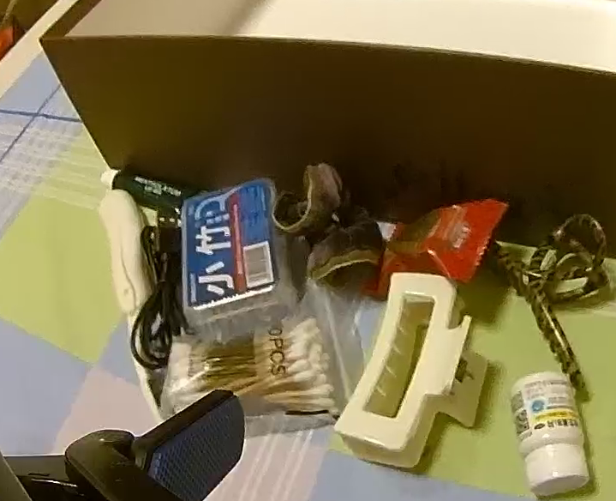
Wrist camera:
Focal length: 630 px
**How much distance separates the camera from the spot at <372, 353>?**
27.3 centimeters

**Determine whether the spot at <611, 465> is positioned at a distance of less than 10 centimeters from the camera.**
no

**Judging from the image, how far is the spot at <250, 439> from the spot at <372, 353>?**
7.2 centimeters

